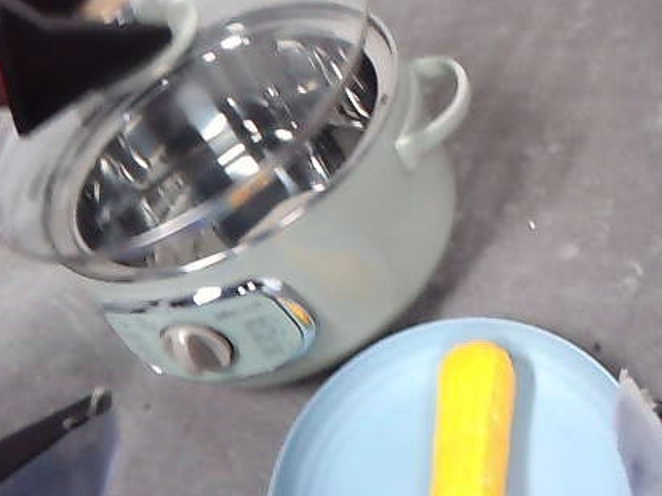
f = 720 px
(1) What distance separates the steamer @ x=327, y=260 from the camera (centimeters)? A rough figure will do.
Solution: 38 cm
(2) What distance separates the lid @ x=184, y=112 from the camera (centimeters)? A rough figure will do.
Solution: 52 cm
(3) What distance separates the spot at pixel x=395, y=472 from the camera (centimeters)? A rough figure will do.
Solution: 39 cm
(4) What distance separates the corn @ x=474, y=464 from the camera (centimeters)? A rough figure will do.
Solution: 34 cm
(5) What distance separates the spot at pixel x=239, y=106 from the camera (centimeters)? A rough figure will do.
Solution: 52 cm
